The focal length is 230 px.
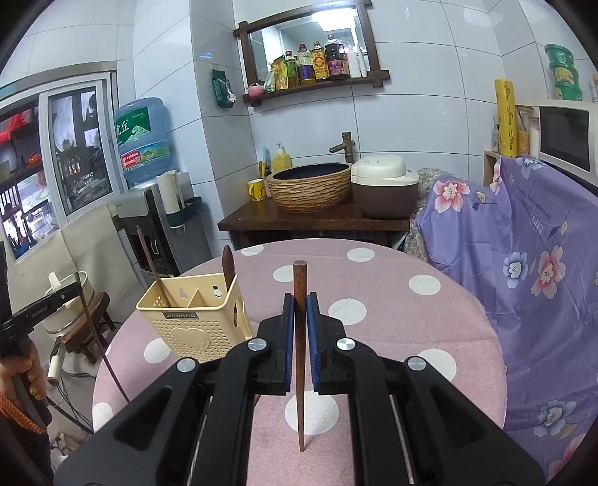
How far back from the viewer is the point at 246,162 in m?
1.174

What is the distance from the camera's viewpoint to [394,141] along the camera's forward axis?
99.7 centimetres

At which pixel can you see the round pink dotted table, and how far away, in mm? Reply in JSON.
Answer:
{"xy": [392, 329], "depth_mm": 344}

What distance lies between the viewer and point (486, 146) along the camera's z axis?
0.814 meters

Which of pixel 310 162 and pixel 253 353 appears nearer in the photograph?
pixel 253 353

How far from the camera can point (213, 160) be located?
945 mm

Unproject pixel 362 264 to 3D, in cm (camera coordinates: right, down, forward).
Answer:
(14.8, 5.4, 52.9)

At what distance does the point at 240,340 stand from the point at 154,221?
0.796 m

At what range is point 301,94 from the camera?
3.359ft

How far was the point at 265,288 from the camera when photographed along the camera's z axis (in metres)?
0.505

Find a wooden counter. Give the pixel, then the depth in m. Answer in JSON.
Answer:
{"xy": [314, 224], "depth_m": 0.826}

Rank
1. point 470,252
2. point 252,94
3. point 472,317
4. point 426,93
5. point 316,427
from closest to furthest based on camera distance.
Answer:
point 316,427 → point 472,317 → point 470,252 → point 426,93 → point 252,94

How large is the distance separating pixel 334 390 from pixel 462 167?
1.268m

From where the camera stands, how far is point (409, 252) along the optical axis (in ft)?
2.413

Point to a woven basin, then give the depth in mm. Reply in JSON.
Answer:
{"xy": [310, 187], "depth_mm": 812}

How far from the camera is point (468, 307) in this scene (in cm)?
33.2

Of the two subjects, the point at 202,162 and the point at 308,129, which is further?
the point at 308,129

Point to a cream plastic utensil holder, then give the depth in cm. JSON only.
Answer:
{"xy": [194, 318], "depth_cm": 24.1}

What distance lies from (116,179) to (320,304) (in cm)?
119.9

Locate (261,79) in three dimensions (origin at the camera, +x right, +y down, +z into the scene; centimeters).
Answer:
(-21.6, -91.1, 105.0)

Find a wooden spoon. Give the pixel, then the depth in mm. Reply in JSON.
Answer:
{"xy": [228, 267], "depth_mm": 278}

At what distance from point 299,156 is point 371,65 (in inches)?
24.81
